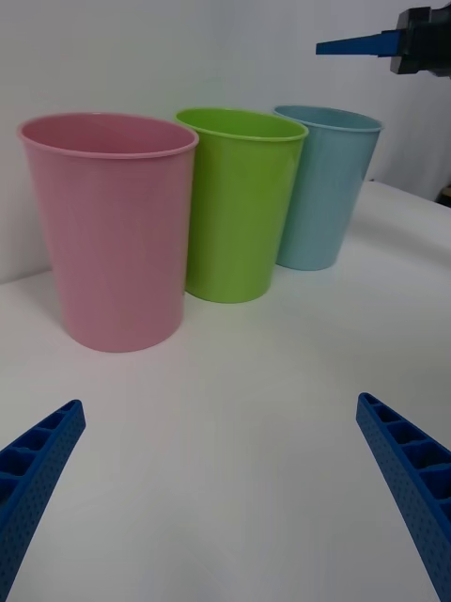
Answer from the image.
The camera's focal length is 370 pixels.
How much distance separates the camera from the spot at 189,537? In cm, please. The camera sees the spot at 189,537 at a depth of 27.2 cm.
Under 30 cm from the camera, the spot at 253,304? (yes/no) No.
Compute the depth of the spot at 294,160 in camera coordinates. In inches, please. From where the picture was taken, the spot at 294,160 is about 16.7 in away.
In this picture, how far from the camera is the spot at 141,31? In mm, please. The estimated depth of the spot at 141,31 from the camera is 424 mm.
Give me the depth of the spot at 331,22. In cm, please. The distance between the lens and the spot at 331,22 is 63.2 cm.
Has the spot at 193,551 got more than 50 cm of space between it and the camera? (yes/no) No.
